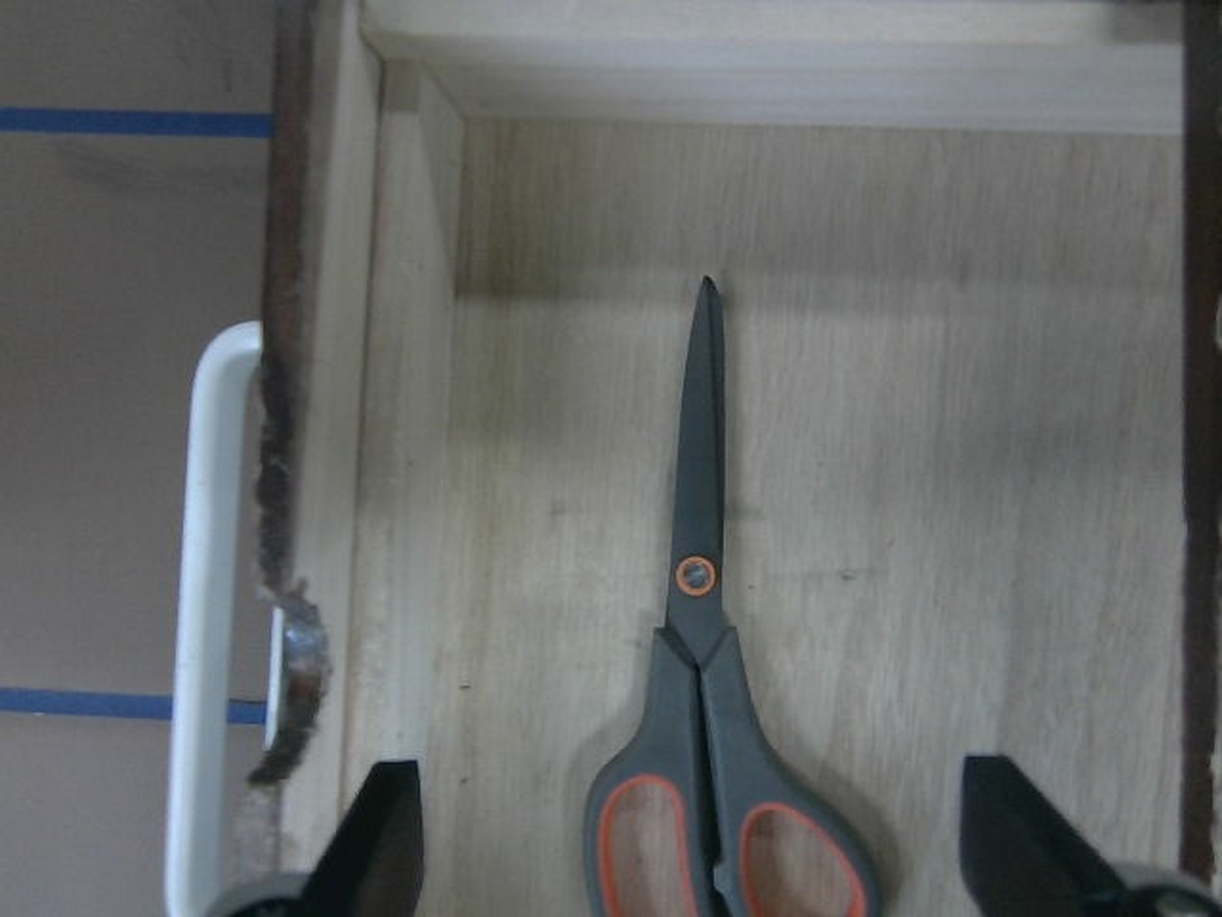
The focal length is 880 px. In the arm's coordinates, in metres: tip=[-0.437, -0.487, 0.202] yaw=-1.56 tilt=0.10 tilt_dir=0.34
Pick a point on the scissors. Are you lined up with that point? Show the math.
Scissors: at (697, 749)
Going straight down, the gripper lands at: (671, 669)
Offset right in the picture ≈ 0.007 m
Offset up in the picture ≈ -0.022 m
Picture right, in the arm's axes = (cos(yaw), sin(yaw)) = (cos(-1.56), sin(-1.56)) = (0.011, -1.000)
Picture up, in the arm's axes = (-sin(yaw), cos(yaw)) = (1.000, 0.011)
Move = offset right * picture right + offset up * picture up = 0.007 * (0.011, -1.000) + (-0.022) * (1.000, 0.011) = (-0.022, -0.007) m
Goal = tip + move = (-0.437, -0.487) + (-0.022, -0.007) = (-0.459, -0.494) m
Length of the move = sqrt((-0.022)^2 + (-0.007)^2) = 0.023 m
Lined up (within 0.02 m)? 0.023 >= 0.02, so no
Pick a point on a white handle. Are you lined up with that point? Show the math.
White handle: at (231, 358)
Going straight down, the gripper lands at: (671, 669)
Offset right in the picture ≈ -0.112 m
Offset up in the picture ≈ 0.084 m
Picture right, in the arm's axes = (cos(yaw), sin(yaw)) = (cos(-1.56), sin(-1.56)) = (0.011, -1.000)
Picture up, in the arm's axes = (-sin(yaw), cos(yaw)) = (1.000, 0.011)
Move = offset right * picture right + offset up * picture up = -0.112 * (0.011, -1.000) + 0.084 * (1.000, 0.011) = (0.083, 0.113) m
Goal = tip + move = (-0.437, -0.487) + (0.083, 0.113) = (-0.354, -0.374) m
Length of the move = sqrt(0.083^2 + 0.113^2) = 0.140 m
Lined up (within 0.02 m)? 0.140 >= 0.02, so no
